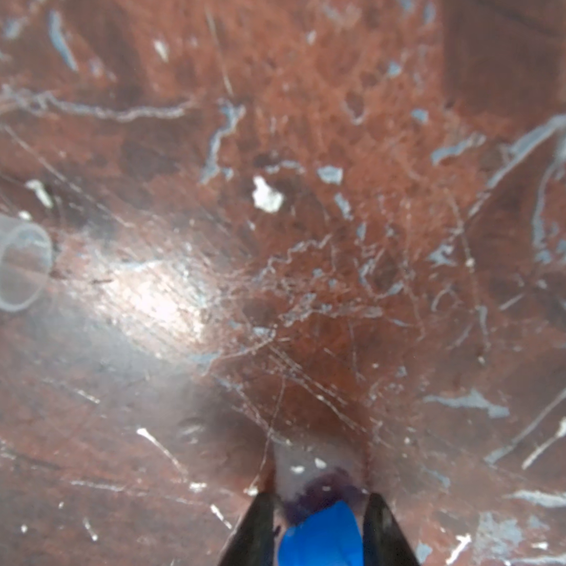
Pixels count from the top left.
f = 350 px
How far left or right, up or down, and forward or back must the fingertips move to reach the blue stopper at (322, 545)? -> 0.0 inches right, 0.1 inches down, 0.3 inches back
